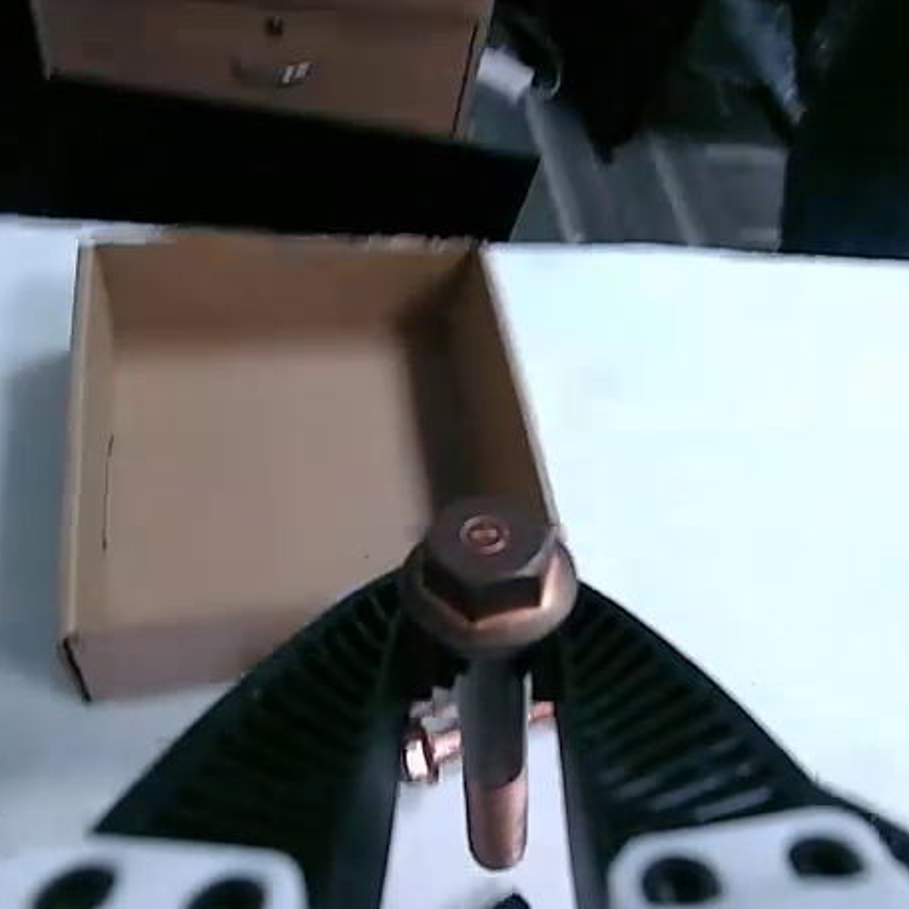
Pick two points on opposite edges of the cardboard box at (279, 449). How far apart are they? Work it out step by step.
True size ≈ 16.0 cm
Opposite edges: (67, 476), (526, 419)
Size in the image = sqrt((526 - 67)^2 + (476 - 419)^2) = 463 px
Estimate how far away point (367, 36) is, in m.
1.272
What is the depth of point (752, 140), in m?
2.167
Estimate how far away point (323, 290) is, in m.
0.395
